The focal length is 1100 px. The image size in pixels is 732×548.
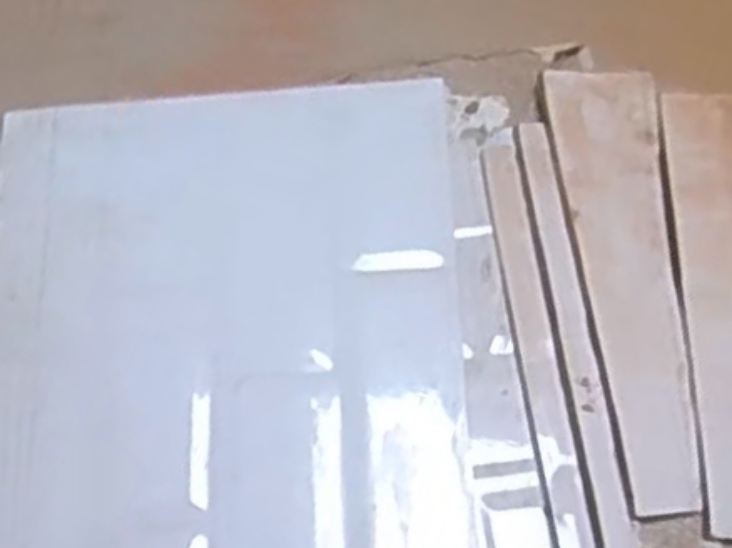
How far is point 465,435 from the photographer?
0.54 metres

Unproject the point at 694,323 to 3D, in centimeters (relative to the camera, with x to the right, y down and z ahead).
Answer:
(17.2, 2.6, 58.2)

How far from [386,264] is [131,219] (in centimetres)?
14.1

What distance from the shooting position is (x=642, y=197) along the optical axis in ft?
1.98

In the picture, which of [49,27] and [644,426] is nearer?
[644,426]

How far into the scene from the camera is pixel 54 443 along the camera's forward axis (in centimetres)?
54.7

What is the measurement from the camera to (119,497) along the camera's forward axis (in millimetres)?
535

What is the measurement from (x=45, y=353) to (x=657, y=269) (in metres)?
0.33

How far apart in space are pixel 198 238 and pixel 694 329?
265 millimetres

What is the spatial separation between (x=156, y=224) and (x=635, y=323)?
0.848ft

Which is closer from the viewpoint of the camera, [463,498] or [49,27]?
[463,498]

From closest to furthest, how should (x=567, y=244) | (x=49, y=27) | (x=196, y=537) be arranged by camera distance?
(x=196, y=537) → (x=567, y=244) → (x=49, y=27)

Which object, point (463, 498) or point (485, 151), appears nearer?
point (463, 498)

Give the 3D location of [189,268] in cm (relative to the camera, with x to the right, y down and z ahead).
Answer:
(-9.2, -0.3, 57.1)

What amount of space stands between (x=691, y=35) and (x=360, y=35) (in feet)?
0.66

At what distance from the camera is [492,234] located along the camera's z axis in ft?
1.91

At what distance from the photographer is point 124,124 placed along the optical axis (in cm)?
60.5

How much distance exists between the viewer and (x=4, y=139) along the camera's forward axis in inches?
24.13

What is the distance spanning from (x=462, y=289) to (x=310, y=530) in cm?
14.4

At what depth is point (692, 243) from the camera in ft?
1.96

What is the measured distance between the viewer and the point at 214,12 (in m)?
0.67

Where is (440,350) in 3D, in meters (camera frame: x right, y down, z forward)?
(0.037, 0.038, 0.553)

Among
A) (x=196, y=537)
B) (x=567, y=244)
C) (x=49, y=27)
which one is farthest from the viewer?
(x=49, y=27)
